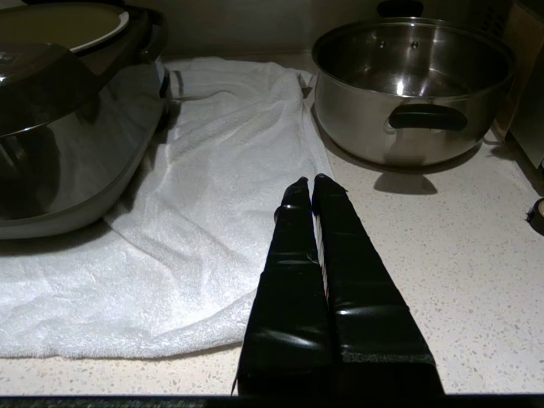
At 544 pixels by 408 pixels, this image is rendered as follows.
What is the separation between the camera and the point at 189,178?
0.474 meters

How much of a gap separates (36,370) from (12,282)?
0.339 ft

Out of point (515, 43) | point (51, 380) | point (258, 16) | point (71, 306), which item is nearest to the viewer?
point (51, 380)

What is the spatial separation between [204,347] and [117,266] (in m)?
0.139

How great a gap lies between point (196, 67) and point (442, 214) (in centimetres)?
48.9

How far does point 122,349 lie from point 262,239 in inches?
6.61

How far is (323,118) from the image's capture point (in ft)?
1.658

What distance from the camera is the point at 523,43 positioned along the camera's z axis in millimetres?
462

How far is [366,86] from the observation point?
576 mm

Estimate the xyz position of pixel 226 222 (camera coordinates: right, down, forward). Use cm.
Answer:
(-5.4, 2.1, 42.0)

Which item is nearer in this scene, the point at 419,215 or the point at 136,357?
the point at 136,357

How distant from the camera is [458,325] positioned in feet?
1.082

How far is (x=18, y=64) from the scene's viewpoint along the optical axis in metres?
0.291

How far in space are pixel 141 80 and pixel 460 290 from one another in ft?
1.399

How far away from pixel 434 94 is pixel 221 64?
370 mm

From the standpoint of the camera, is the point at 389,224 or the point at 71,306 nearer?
the point at 71,306

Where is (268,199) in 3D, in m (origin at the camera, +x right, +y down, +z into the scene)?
(-0.006, -0.005, 0.443)

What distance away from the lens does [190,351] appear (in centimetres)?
31.3

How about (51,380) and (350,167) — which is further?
(350,167)

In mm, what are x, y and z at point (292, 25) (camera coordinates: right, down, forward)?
(36, -327, 662)

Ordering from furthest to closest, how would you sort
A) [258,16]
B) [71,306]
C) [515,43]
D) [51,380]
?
1. [258,16]
2. [515,43]
3. [71,306]
4. [51,380]

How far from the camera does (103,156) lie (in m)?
0.369

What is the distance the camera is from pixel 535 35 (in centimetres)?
43.6
